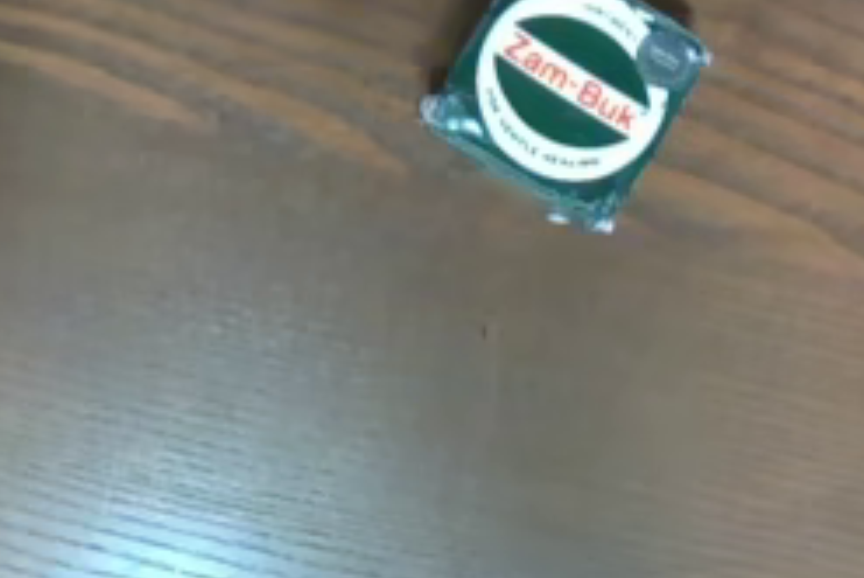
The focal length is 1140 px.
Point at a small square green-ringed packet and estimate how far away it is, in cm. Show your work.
Pixel: (557, 103)
Edge pixels: (479, 30), (657, 149)
Apparent size = √((657 − 479)² + (149 − 30)²) = 214 px
Physical size ≈ 6.1 cm
Depth = focal length × physical size / apparent size = 1140 × 6.1 / 214 = 32.5 cm
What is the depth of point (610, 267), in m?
0.354
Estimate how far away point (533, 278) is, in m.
0.350
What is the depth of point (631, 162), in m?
0.328
